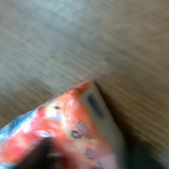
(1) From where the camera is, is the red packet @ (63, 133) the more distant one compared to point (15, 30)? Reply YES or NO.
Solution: NO
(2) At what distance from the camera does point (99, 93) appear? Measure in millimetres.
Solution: Estimated at 101mm.
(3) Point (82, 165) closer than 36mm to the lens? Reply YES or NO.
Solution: NO
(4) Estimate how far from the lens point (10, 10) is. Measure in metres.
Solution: 0.111m or so.
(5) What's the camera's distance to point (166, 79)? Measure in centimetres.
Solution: It's about 8.7cm away.
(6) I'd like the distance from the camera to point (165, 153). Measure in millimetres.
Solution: It's about 95mm away.
